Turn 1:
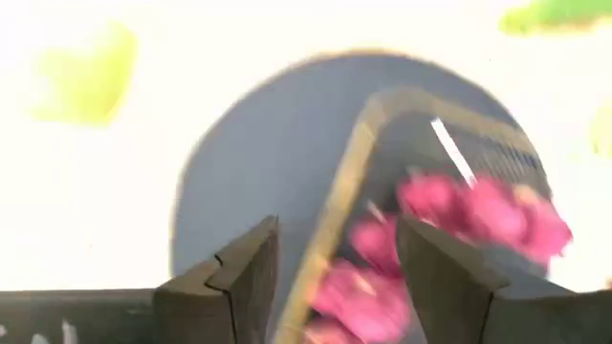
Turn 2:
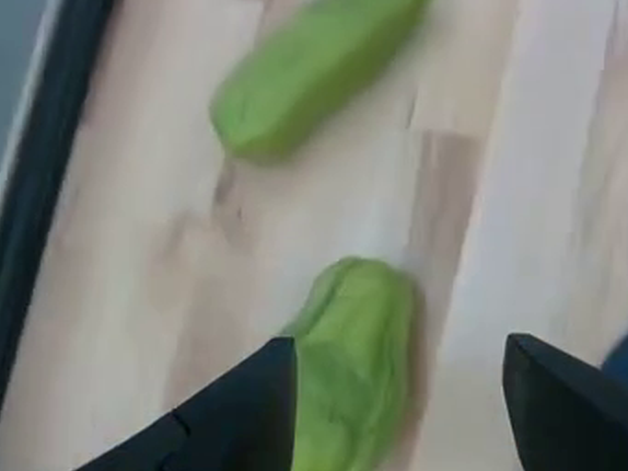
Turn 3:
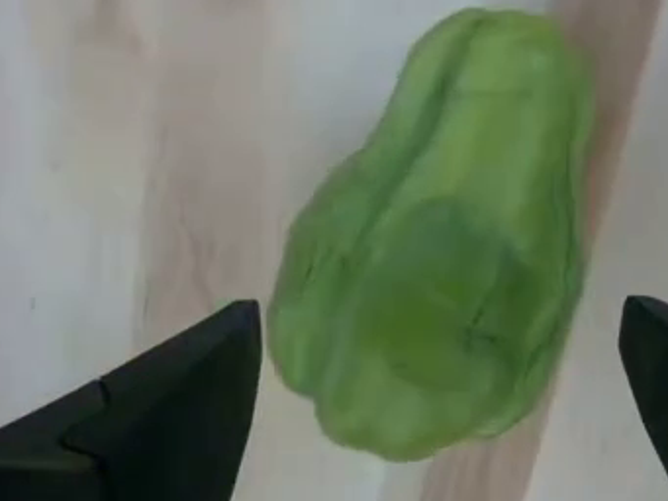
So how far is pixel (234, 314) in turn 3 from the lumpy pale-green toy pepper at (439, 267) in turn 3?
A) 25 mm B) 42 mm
B)

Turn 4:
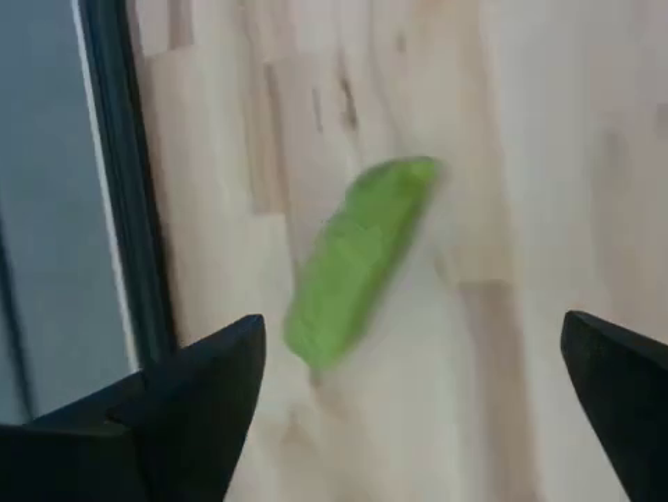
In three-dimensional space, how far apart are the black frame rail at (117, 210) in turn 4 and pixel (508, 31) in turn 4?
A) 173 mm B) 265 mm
B)

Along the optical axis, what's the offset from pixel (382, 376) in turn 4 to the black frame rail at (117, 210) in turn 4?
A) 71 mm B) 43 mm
B)

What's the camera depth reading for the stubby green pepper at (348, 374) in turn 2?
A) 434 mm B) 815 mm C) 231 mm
C)

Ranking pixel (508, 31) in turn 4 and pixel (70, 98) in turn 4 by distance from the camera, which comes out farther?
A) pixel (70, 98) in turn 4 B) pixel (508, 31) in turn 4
A)

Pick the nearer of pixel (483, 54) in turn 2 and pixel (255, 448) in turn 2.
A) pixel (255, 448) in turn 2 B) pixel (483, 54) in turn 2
A)

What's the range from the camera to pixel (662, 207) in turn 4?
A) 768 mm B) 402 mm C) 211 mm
C)

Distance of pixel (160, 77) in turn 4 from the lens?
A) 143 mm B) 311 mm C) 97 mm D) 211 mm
B)

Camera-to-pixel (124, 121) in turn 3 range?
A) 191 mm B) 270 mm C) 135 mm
A)

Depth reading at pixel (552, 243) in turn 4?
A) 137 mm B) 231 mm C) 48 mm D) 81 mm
B)

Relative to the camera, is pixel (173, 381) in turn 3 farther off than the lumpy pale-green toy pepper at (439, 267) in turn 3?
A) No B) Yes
A)

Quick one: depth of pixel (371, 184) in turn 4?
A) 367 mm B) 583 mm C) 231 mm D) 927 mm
C)

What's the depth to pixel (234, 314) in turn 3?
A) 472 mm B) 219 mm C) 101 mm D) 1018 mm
C)

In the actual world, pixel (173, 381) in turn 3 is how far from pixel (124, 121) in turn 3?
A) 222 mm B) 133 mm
B)

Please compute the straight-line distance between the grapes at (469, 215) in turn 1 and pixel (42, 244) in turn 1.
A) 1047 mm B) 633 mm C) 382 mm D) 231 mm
C)

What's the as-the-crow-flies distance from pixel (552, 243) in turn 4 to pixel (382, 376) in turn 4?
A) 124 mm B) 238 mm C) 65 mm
A)

